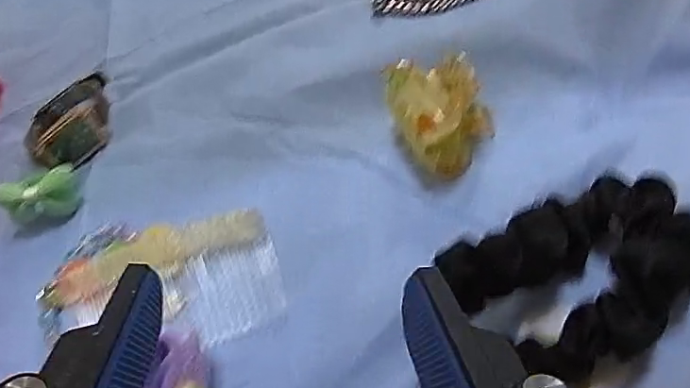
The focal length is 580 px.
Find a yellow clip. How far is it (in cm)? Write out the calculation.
Position in the image: (439, 117)
Edge pixels: (421, 66), (461, 176)
Size in pixels = sqrt((461 - 421)^2 + (176 - 66)^2) = 117 px
Real size: about 4.1 cm
Distance from the camera = focal length * real size / size in pixels = 580 * 4.1 / 117 = 20.3 cm
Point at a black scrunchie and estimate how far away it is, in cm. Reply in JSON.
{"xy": [595, 263], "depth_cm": 15.2}
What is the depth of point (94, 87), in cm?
32.2
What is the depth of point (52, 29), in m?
0.40
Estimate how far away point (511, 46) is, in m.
0.22
